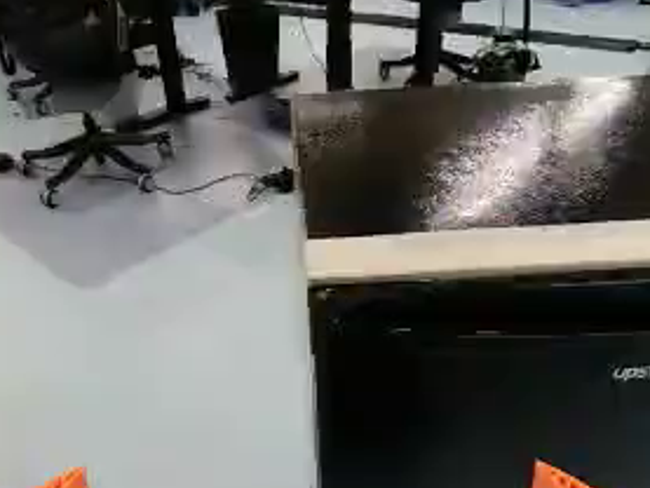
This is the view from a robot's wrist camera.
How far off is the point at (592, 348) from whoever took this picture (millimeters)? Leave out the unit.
353

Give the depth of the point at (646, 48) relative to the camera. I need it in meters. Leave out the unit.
4.185

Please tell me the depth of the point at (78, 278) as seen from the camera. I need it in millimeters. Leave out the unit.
1806

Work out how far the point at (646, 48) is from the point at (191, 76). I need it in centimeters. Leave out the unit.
306.8

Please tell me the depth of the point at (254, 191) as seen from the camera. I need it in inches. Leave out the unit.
91.4

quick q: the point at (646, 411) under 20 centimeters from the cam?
no

